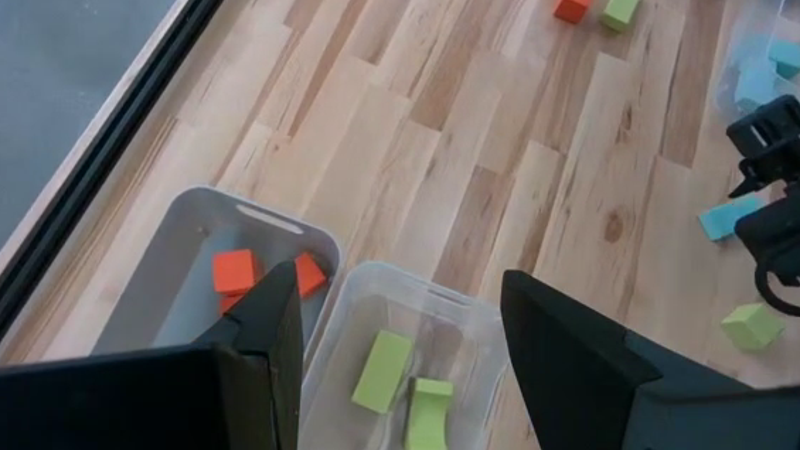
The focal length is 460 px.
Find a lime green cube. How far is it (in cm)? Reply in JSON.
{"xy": [752, 324], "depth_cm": 41.7}
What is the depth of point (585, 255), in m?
0.453
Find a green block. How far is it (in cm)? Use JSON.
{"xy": [390, 351], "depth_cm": 38.6}
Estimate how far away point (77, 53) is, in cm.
140.6
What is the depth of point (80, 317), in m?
0.391
